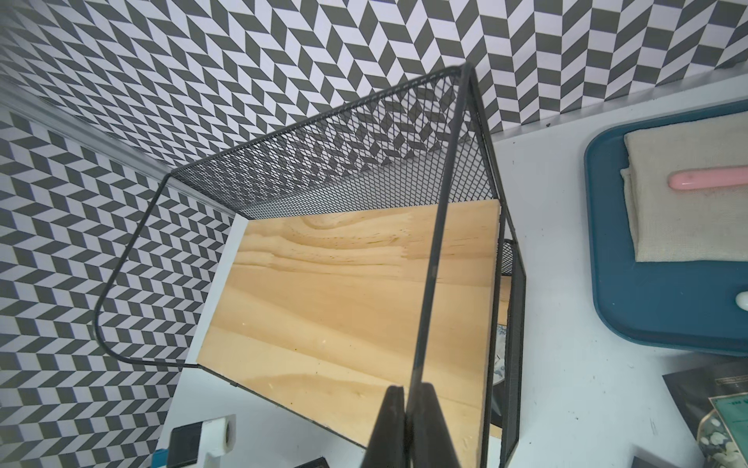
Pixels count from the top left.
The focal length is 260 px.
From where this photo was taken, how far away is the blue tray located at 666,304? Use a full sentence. Seen from the camera, the blue tray located at 666,304 lies at a depth of 0.243 metres.
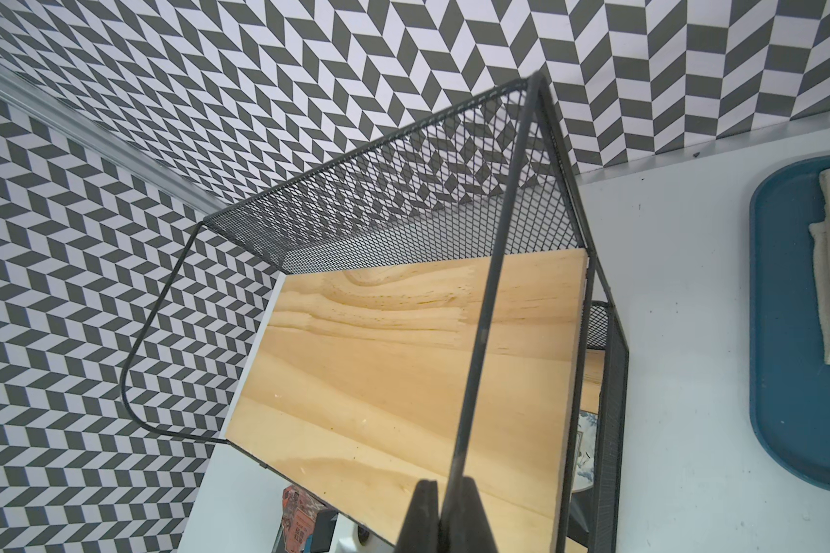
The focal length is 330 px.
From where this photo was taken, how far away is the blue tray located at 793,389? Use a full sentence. Seen from the camera, the blue tray located at 793,389 lies at a depth of 0.226 metres.
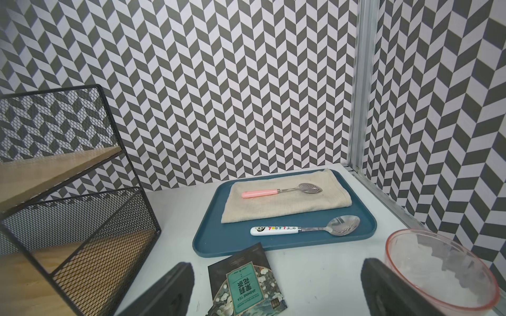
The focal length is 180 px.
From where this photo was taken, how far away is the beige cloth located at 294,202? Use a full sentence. Seen from the camera, the beige cloth located at 294,202 lies at a depth of 0.375 metres.
